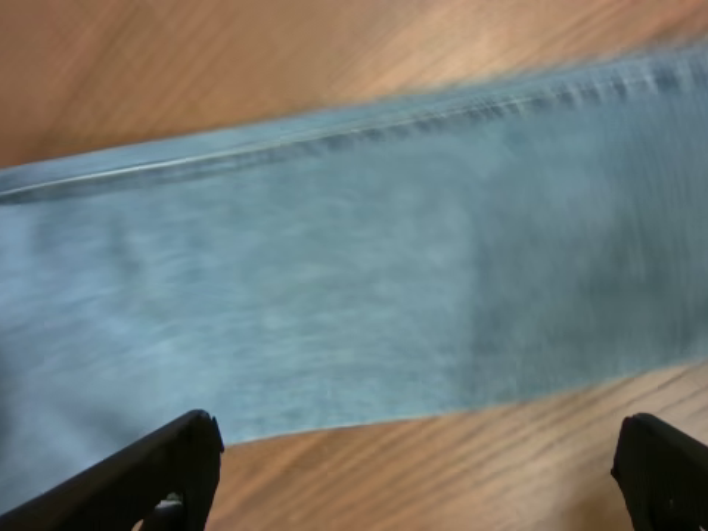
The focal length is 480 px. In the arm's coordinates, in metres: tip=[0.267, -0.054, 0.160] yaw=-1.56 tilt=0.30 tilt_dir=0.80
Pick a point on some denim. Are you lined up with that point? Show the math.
Denim: at (466, 248)
Going straight down, the gripper lands at: (486, 261)
Offset right in the picture ~ -0.011 m
Offset up in the picture ~ 0.006 m
Picture right, in the arm's axes = (cos(yaw), sin(yaw)) = (cos(-1.56), sin(-1.56)) = (0.011, -1.000)
Picture up, in the arm's axes = (-sin(yaw), cos(yaw)) = (1.000, 0.011)
Move = offset right * picture right + offset up * picture up = -0.011 * (0.011, -1.000) + 0.006 * (1.000, 0.011) = (0.006, 0.011) m
Goal = tip + move = (0.267, -0.054) + (0.006, 0.011) = (0.273, -0.043) m
Length of the move = sqrt(0.006**2 + 0.011**2) = 0.013 m
Lined up (within 0.02 m)? 0.013 < 0.02, so yes
